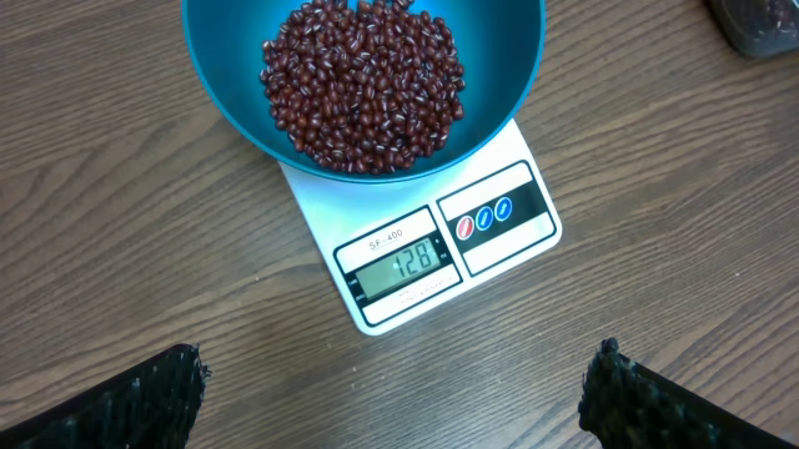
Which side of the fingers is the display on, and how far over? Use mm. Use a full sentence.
To line the gripper up with the display, it needs to move 4 millimeters to the right.
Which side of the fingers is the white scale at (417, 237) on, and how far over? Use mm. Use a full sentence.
To line the gripper up with the white scale, it needs to move 11 millimeters to the right.
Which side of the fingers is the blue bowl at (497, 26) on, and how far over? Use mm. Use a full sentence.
To line the gripper up with the blue bowl, it needs to move 55 millimeters to the right.
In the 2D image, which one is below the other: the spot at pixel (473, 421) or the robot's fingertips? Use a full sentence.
In the 2D image, the spot at pixel (473, 421) is below the robot's fingertips.
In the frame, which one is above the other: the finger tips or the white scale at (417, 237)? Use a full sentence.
The white scale at (417, 237) appears above the finger tips in the frame.
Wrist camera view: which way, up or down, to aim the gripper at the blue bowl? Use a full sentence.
In the wrist camera image, pointing straight at the blue bowl requires the gripper to move up.
